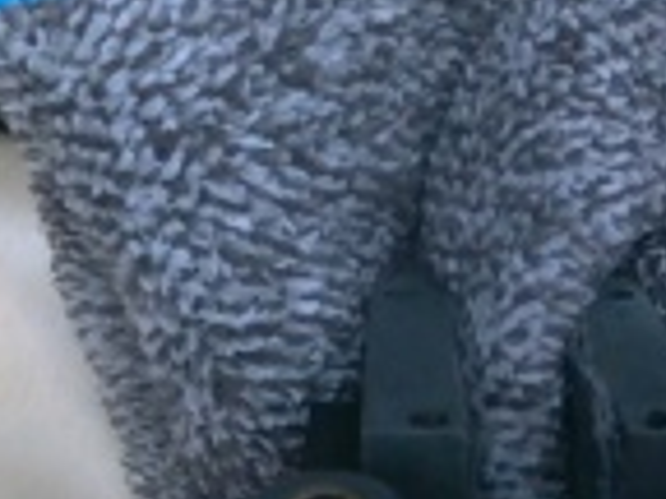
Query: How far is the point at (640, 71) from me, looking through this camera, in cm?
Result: 8.2 centimeters
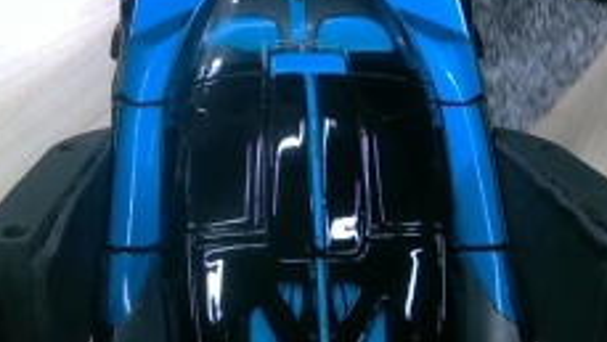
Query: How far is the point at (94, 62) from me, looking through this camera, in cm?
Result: 23.4 centimeters
